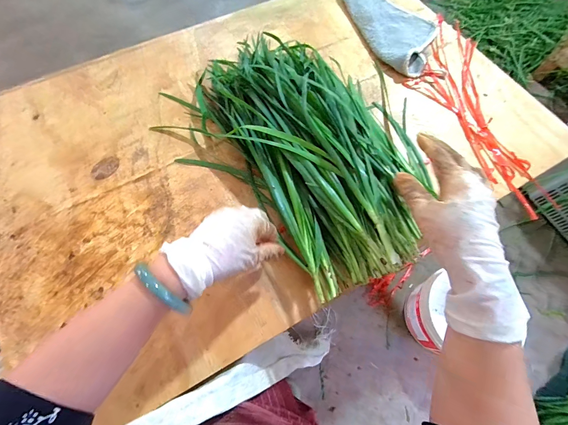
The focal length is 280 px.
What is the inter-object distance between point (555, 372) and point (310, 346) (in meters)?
0.720

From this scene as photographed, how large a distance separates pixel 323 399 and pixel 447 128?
748 mm

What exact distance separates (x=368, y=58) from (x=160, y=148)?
432 mm

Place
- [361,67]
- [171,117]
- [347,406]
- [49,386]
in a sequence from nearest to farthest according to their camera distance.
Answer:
[49,386], [171,117], [361,67], [347,406]

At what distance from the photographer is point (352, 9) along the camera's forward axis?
0.606 metres

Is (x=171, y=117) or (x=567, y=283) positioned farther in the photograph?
(x=567, y=283)

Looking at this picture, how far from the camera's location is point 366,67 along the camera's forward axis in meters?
0.554

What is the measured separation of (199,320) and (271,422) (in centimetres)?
14.6

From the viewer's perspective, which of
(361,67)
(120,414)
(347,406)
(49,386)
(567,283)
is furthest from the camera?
(567,283)

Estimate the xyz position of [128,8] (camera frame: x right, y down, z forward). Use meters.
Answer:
(-0.846, -1.114, 1.540)

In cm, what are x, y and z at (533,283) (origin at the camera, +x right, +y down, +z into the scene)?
(80.2, 23.0, 91.0)

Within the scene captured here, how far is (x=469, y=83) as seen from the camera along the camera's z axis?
1.764 feet

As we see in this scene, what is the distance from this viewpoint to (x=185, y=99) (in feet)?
1.700

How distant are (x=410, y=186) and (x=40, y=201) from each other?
519mm

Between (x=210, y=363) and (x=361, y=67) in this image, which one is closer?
(x=210, y=363)

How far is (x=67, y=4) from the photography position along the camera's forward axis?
1.487m

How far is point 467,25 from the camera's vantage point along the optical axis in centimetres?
142.4

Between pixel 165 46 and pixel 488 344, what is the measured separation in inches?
27.15

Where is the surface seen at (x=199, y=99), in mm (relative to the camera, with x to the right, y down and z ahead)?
(-150, -199, 500)

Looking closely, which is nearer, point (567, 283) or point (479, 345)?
point (479, 345)

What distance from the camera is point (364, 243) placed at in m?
0.340

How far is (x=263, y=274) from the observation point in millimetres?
389

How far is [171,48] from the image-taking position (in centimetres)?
57.3
